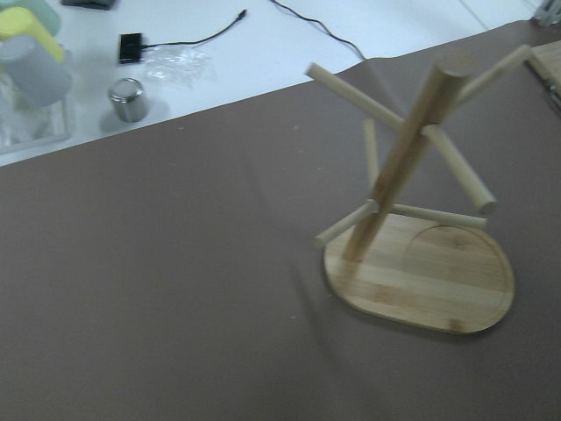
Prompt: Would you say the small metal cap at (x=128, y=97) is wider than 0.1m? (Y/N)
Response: N

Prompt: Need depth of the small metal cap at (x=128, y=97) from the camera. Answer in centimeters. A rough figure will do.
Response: Roughly 67cm

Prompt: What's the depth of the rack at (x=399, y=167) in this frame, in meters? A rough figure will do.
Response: Roughly 0.32m

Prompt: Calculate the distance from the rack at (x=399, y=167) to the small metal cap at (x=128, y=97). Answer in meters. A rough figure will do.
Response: Roughly 0.52m

